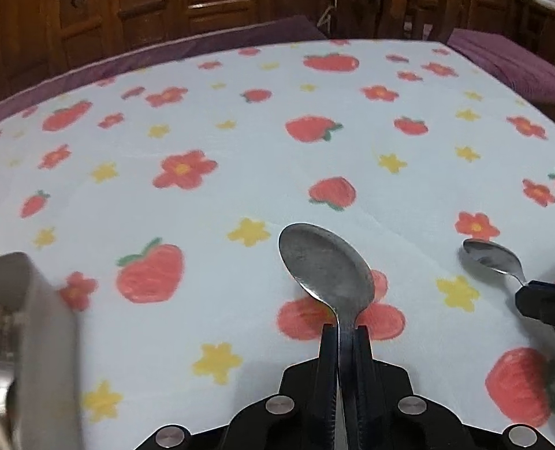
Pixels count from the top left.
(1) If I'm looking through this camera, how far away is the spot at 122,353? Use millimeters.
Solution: Roughly 183 mm
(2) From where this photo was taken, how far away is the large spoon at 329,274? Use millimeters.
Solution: Roughly 144 mm
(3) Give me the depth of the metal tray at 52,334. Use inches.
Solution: Roughly 6.2 in
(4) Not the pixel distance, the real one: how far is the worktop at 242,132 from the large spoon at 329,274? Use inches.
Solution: Roughly 8.8 in
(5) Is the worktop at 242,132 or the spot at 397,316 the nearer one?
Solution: The spot at 397,316
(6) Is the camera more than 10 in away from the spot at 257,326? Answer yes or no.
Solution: No
